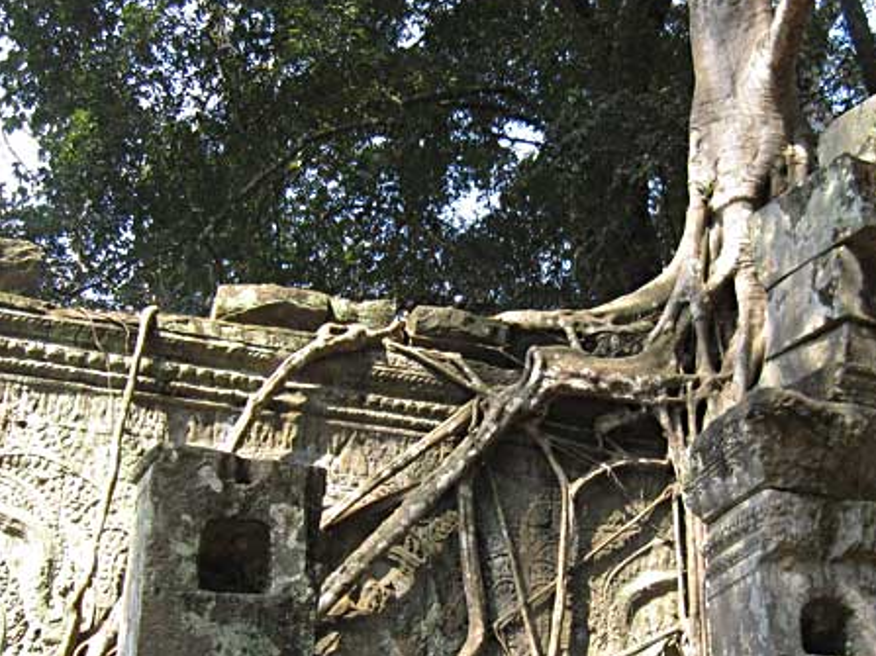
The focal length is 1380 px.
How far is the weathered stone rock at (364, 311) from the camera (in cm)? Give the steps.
Endpoints: (333, 311), (397, 313)
True span ≈ 37.8 cm
Span in the image = √((397 − 333)² + (313 − 311)²) = 64 px
Distance from the camera = focal length × true span / span in the image = 1380 × 37.8 / 64 = 815.1 cm
